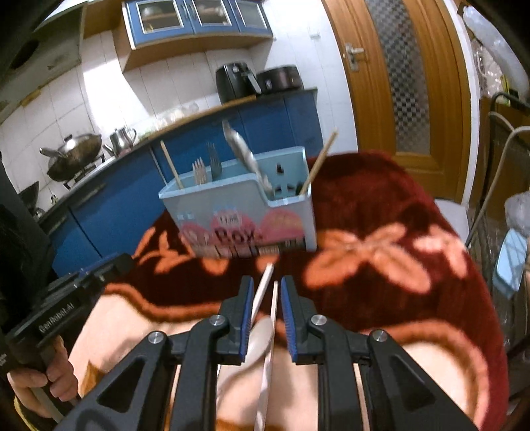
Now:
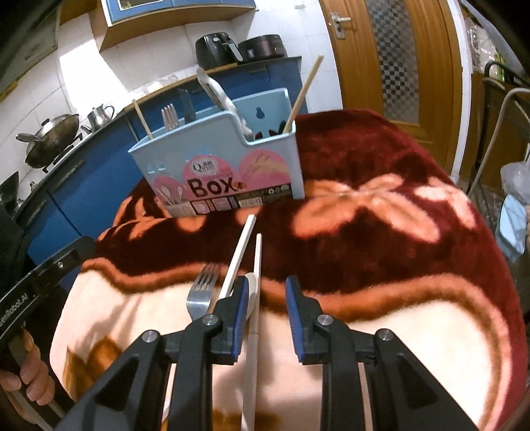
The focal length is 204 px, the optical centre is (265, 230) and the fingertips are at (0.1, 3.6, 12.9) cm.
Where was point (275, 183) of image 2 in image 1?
[291, 236]
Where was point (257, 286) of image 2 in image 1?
[273, 327]
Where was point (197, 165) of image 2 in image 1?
[223, 217]
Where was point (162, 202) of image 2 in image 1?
[188, 241]
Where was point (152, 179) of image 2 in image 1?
[181, 224]
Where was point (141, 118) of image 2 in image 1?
[169, 161]
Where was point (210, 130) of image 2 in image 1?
[237, 190]
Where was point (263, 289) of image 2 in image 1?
[277, 330]
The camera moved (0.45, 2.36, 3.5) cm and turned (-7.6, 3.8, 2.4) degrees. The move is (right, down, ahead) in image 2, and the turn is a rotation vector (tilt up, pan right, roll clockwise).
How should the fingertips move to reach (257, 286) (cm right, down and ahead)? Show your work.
Same point in image 1: (273, 327)
Lens distortion: small
Corrected for the turn = (273, 327) rotated by (7.6, -3.8, -2.4) degrees = (263, 295)
Shift in y = 295 - 286 = 9 px, too small to triangulate
Estimated depth: about 14.2 cm
Right of the camera = (x - centre x) * depth / focal length = (257 - 265) * 14.2 / 204 = -0.6 cm
Down from the camera = (y - centre y) * depth / focal length = (286 - 230) * 14.2 / 204 = 3.9 cm
Offset = (right, down, depth) - fingertips = (-0.6, 3.9, 14.2) - (0.1, 3.6, 12.9) = (-0.7, 0.3, 1.3) cm
Between the fingers? maybe
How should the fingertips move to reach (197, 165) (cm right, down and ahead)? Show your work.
Same point in image 1: (223, 217)
Lens distortion: too large to triangulate
Estimated depth: about 19.3 cm
Right of the camera: about -7.0 cm
Down from the camera: about -6.6 cm
Offset = (right, down, depth) - fingertips = (-7.0, -6.6, 19.3) - (0.1, 3.6, 12.9) = (-7.1, -10.2, 6.4) cm
Between the fingers? no
